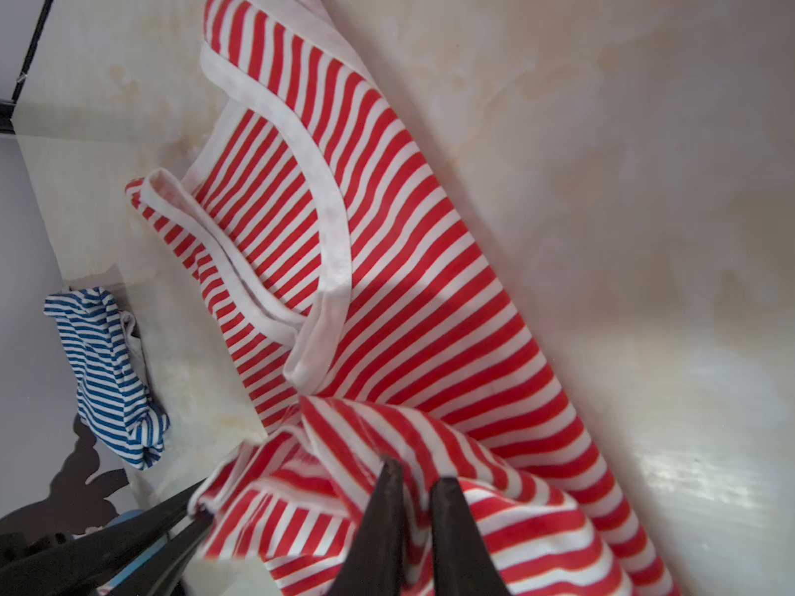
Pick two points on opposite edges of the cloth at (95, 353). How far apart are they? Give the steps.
Real size ≈ 20.9 cm
Edges: (67, 291), (146, 467)
Apparent size = √((146 - 67)² + (467 - 291)²) = 193 px
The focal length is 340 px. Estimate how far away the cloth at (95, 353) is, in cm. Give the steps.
Depth = focal length × real size / apparent size = 340 × 20.9 / 193 = 36.8 cm
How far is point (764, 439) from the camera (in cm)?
9.3
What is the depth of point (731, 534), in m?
0.101
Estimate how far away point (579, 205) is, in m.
0.106
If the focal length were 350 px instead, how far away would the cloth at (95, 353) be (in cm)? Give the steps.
Depth = focal length × real size / apparent size = 350 × 20.9 / 193 = 37.9 cm
